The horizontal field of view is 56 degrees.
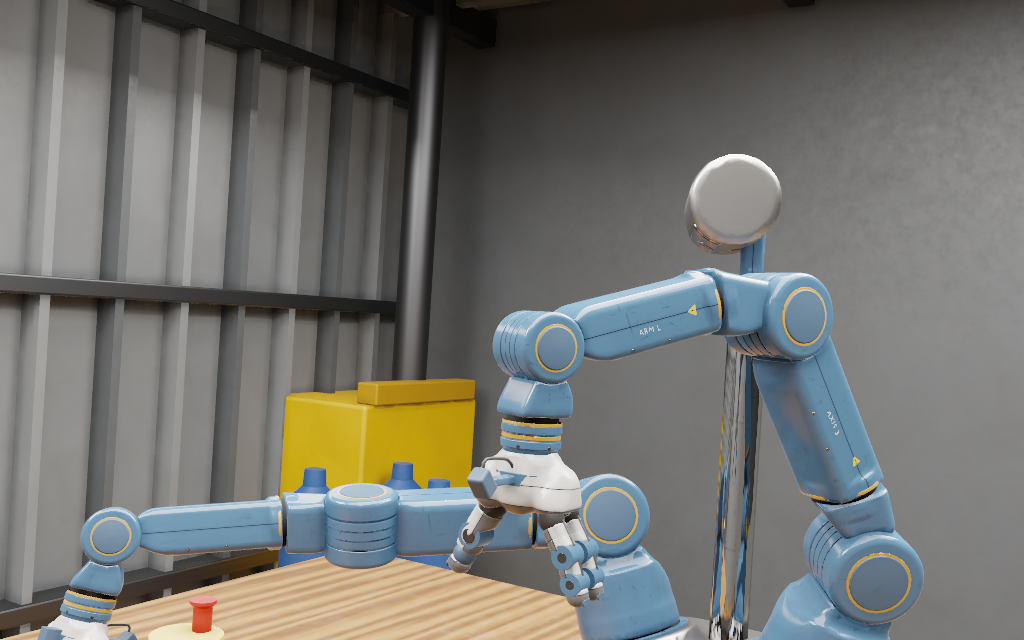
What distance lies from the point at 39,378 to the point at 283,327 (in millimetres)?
1259

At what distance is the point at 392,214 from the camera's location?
5.37 meters

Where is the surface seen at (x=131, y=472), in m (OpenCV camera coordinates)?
(-1.578, 0.632, 4.019)

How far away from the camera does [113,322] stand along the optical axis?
378.8 cm

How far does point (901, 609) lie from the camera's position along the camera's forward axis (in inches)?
44.48

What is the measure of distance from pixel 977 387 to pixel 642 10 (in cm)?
234.9

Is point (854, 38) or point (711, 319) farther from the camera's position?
point (854, 38)

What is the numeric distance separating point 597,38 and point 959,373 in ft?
7.73

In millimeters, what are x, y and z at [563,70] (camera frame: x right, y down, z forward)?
(266, -1289, 5008)

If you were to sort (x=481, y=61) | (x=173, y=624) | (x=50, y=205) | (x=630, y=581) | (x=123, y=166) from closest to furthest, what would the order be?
1. (x=630, y=581)
2. (x=173, y=624)
3. (x=50, y=205)
4. (x=123, y=166)
5. (x=481, y=61)

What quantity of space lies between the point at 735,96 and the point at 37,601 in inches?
142.07

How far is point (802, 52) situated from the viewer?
4.36 metres

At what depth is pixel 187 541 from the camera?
3.982ft

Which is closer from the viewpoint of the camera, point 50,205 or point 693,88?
point 50,205

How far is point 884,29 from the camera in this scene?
4181mm

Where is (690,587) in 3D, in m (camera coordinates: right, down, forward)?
(0.841, 1.260, 4.564)

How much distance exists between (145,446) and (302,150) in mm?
1538

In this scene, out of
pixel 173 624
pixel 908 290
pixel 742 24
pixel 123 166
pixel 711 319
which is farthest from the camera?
pixel 742 24

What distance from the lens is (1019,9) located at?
3.91 meters

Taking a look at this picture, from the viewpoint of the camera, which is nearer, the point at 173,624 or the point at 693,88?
the point at 173,624

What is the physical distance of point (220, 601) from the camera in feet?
7.27

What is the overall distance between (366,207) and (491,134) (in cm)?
77.9

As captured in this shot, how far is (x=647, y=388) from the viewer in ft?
15.45
